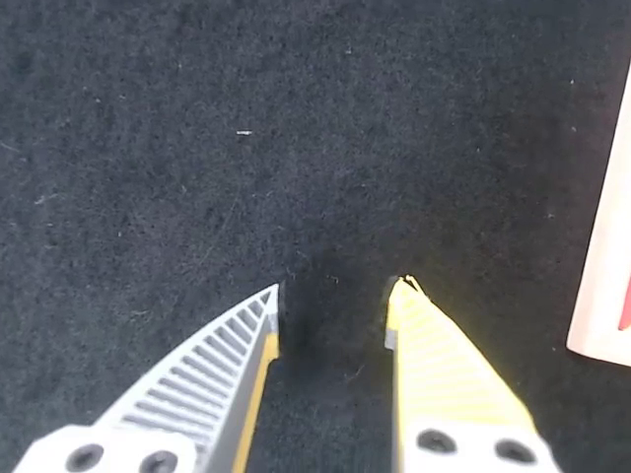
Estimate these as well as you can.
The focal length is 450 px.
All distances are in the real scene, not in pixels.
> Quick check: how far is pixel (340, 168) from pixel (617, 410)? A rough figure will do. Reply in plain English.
Pixel (340, 168) and pixel (617, 410) are 12 cm apart.
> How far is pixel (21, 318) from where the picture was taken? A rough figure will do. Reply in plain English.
Measured from the camera, pixel (21, 318) is 13 cm away.
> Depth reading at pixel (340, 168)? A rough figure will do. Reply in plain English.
The image puts pixel (340, 168) at a depth of 14 cm.
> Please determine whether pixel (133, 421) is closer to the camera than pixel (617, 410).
Yes.
